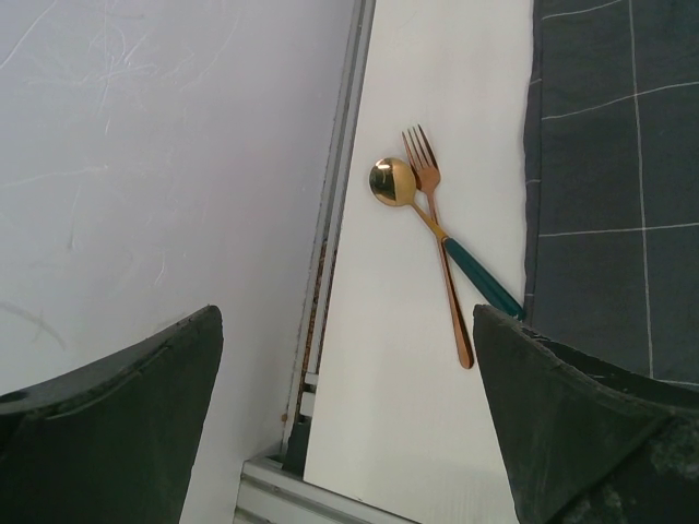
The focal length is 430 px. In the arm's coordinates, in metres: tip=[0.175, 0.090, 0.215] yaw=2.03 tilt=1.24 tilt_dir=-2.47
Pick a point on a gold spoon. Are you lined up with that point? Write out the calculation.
Gold spoon: pixel (391, 179)
Where the gripper would land, going straight down: (493, 355)
Offset right in the image ≈ -0.068 m
Offset up in the image ≈ 0.154 m
Image right, in the arm's axes = (cos(yaw), sin(yaw)) = (cos(2.03), sin(2.03)) = (-0.443, 0.896)
Image up, in the arm's axes = (-sin(yaw), cos(yaw)) = (-0.896, -0.443)
Move = offset right × image right + offset up × image up = -0.068 × (-0.443, 0.896) + 0.154 × (-0.896, -0.443) = (-0.108, -0.129) m
Target = tip + move = (0.175, 0.090) + (-0.108, -0.129) = (0.067, -0.039) m
Length of the move = √((-0.108)² + (-0.129)²) = 0.168 m
Lined up (within 0.02 m)? 0.168 ≥ 0.02, so no
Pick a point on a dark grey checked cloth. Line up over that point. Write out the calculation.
Dark grey checked cloth: pixel (613, 124)
Where the gripper would land, going straight down: (493, 355)
Offset right in the image ≈ 0.104 m
Offset up in the image ≈ 0.157 m
Image right, in the arm's axes = (cos(yaw), sin(yaw)) = (cos(2.03), sin(2.03)) = (-0.443, 0.896)
Image up, in the arm's axes = (-sin(yaw), cos(yaw)) = (-0.896, -0.443)
Move = offset right × image right + offset up × image up = 0.104 × (-0.443, 0.896) + 0.157 × (-0.896, -0.443) = (-0.187, 0.024) m
Target = tip + move = (0.175, 0.090) + (-0.187, 0.024) = (-0.012, 0.114) m
Length of the move = √((-0.187)² + 0.024²) = 0.189 m
Lined up to begin with (within 0.02 m)? 0.189 ≥ 0.02, so no
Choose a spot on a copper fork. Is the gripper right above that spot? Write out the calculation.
Copper fork: pixel (423, 163)
Where the gripper would land, going straight down: (493, 355)
Offset right in the image ≈ -0.045 m
Offset up in the image ≈ 0.173 m
Image right, in the arm's axes = (cos(yaw), sin(yaw)) = (cos(2.03), sin(2.03)) = (-0.443, 0.896)
Image up, in the arm's axes = (-sin(yaw), cos(yaw)) = (-0.896, -0.443)
Move = offset right × image right + offset up × image up = -0.045 × (-0.443, 0.896) + 0.173 × (-0.896, -0.443) = (-0.135, -0.117) m
Target = tip + move = (0.175, 0.090) + (-0.135, -0.117) = (0.040, -0.027) m
Length of the move = √((-0.135)² + (-0.117)²) = 0.179 m
Lined up (within 0.02 m)? 0.179 ≥ 0.02, so no
